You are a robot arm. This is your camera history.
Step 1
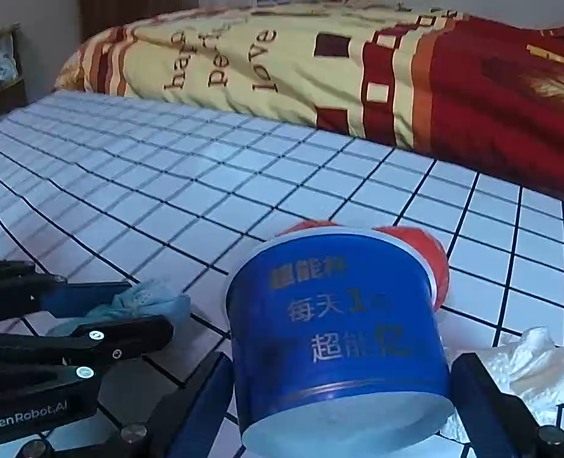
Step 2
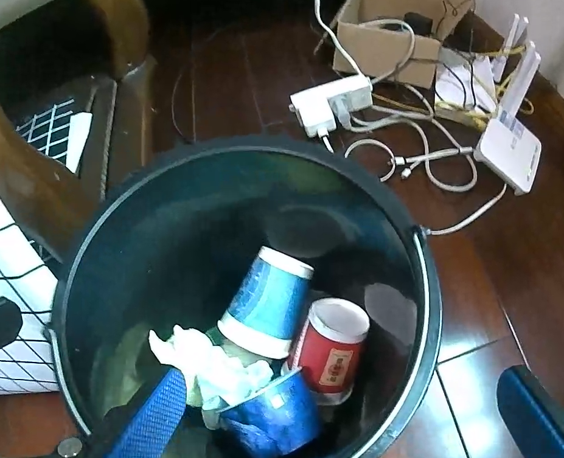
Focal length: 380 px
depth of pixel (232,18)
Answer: Maybe 84.9 cm.
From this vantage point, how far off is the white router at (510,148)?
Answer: 51.8 cm from the camera.
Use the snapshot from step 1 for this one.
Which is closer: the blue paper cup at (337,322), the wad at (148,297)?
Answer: The blue paper cup is nearer.
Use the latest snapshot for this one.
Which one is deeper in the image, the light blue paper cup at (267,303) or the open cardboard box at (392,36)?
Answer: My answer is the open cardboard box.
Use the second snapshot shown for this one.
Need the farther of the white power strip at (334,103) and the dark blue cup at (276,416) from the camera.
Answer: The white power strip, by depth.
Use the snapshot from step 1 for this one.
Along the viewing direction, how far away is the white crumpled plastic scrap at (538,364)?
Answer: The depth is 11.8 cm.
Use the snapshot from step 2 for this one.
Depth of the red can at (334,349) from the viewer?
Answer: Approximately 28.9 cm.
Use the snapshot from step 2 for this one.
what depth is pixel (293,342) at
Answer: Roughly 32.5 cm from the viewpoint.
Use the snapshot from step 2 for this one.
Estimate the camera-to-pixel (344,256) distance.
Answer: It's 31.2 cm away.
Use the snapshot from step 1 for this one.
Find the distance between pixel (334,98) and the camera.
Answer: Around 42.3 cm.
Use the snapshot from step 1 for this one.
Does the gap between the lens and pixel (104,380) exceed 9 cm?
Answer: Yep.
